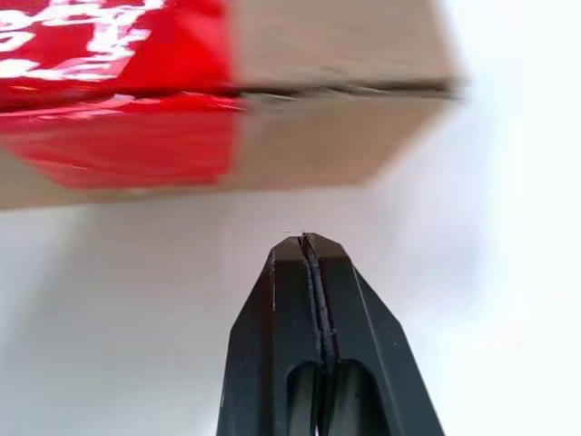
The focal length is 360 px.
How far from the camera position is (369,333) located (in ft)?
0.20

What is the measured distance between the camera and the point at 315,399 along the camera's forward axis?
0.199 ft

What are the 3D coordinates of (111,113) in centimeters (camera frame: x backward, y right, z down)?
(-7.2, -3.5, -2.1)

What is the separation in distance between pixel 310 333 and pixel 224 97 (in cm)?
5.0

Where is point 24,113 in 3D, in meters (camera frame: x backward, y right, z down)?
(-0.070, -0.052, -0.021)

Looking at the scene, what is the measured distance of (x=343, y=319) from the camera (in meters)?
0.06

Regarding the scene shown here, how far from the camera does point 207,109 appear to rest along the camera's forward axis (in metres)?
0.07

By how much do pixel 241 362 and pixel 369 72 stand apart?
64mm

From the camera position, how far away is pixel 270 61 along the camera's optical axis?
0.08 m

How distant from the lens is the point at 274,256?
0.08 metres

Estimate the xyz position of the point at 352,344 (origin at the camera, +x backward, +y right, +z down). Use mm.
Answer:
(-59, 11, 21)

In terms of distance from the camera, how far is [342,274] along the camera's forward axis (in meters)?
0.07

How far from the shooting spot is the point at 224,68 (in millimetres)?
74

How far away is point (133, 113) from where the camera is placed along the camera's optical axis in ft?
0.24
